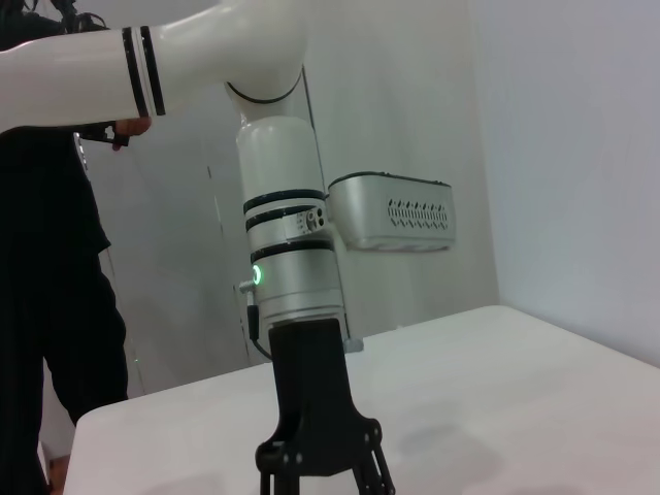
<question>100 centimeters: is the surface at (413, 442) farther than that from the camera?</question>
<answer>no</answer>
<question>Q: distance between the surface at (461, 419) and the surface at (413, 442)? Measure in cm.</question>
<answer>6.4 centimeters</answer>
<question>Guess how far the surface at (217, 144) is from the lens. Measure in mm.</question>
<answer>1913 millimeters</answer>
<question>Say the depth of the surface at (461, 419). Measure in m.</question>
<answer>0.626 meters</answer>
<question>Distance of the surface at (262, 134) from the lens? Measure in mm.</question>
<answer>424 millimeters</answer>
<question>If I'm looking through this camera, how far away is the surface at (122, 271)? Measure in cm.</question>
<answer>193.5 centimeters</answer>
